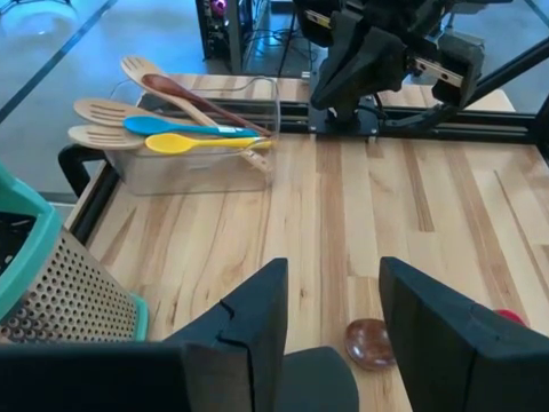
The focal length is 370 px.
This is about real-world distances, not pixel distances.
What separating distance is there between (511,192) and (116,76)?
2482 millimetres

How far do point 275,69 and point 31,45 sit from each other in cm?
178.8

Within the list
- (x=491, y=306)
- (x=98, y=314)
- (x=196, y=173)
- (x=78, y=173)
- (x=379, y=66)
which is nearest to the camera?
(x=379, y=66)

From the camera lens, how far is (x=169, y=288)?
47.6 centimetres

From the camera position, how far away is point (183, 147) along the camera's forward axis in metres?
0.527

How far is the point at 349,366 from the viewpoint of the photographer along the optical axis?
37.5 centimetres

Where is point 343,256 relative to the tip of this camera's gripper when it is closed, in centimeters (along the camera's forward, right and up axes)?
(39.1, 7.6, -4.9)

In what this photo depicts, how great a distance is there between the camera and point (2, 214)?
30.2cm

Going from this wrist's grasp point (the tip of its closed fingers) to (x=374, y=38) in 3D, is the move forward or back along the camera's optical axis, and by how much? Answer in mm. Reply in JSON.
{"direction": "forward", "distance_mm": 183}

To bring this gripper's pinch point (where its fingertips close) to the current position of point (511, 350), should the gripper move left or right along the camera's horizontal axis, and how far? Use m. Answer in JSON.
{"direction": "right", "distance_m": 0.017}

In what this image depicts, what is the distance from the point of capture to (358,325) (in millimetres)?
408

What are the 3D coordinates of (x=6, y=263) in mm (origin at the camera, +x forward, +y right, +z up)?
(318, -219, -47)

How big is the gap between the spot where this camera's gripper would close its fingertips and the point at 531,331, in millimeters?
55

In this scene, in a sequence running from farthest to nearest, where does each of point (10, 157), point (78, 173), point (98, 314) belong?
1. point (10, 157)
2. point (78, 173)
3. point (98, 314)

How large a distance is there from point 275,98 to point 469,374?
0.712 m

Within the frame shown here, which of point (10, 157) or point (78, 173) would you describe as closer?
point (78, 173)

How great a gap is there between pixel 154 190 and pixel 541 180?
0.629m

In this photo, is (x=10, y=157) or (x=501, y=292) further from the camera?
(x=10, y=157)

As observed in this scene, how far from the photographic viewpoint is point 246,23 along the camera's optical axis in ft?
7.666

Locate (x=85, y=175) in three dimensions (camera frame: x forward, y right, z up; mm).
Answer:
(617, -302, 49)

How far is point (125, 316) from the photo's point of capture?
39.7cm

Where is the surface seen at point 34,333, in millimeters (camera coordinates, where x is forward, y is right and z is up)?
(280, -173, -93)

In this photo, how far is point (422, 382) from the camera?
75 millimetres

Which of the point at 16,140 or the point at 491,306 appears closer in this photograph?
the point at 491,306

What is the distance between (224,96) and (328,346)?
53.4cm

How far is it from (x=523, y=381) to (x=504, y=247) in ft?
1.780

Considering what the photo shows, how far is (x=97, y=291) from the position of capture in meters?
0.349
